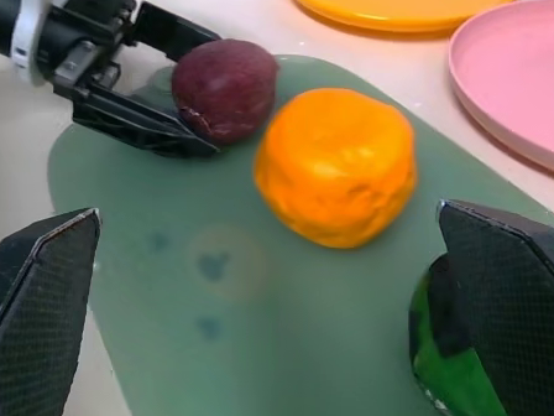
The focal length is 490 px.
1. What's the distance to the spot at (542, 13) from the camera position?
Looks like 361 mm.
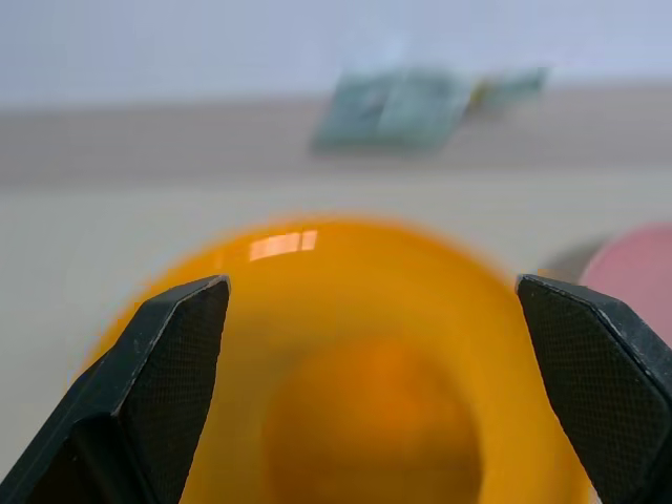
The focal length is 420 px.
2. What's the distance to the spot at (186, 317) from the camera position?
Looks like 77 mm.
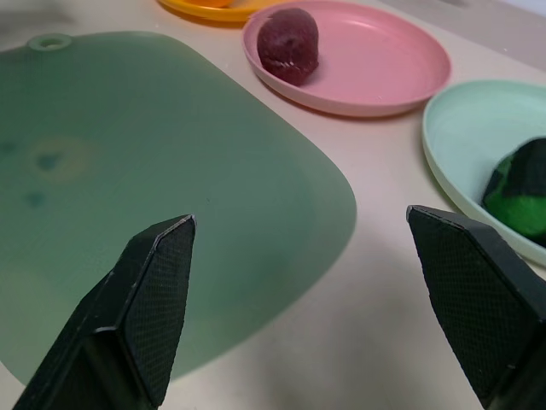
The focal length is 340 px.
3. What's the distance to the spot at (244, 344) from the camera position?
Looks like 155 mm.
